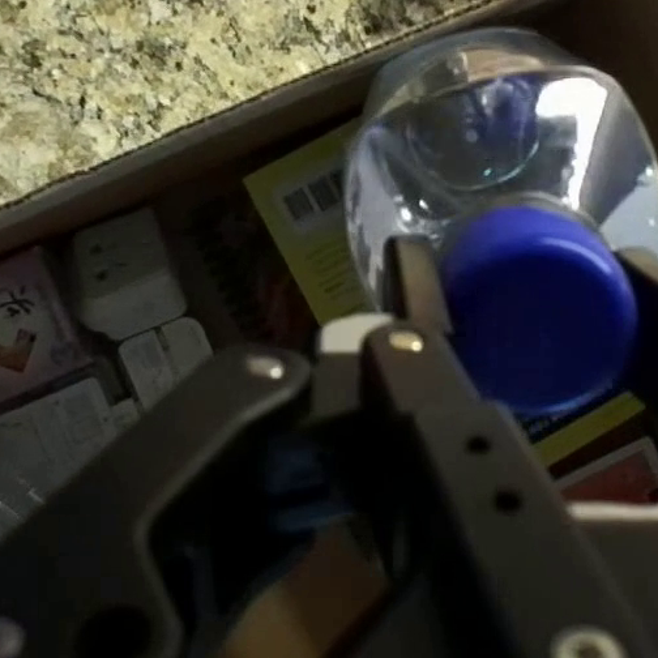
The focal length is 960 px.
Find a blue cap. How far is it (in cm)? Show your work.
Position in the image: (539, 298)
Edges: (524, 207), (558, 412)
Apparent size = sqrt((558 - 524)^2 + (412 - 207)^2) = 208 px
Real size ≈ 3.4 cm
Depth = focal length * real size / apparent size = 960 * 3.4 / 208 = 15.7 cm
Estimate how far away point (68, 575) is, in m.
0.086
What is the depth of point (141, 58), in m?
0.518
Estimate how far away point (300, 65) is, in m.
0.529
